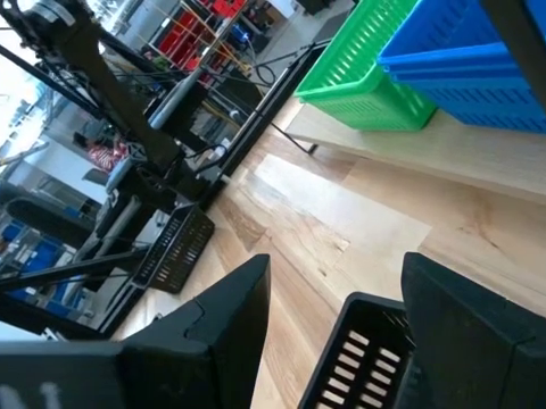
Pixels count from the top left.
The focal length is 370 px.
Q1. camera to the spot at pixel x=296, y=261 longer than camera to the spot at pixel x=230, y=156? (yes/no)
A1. no

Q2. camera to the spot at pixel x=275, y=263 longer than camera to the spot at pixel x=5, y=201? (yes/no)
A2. no

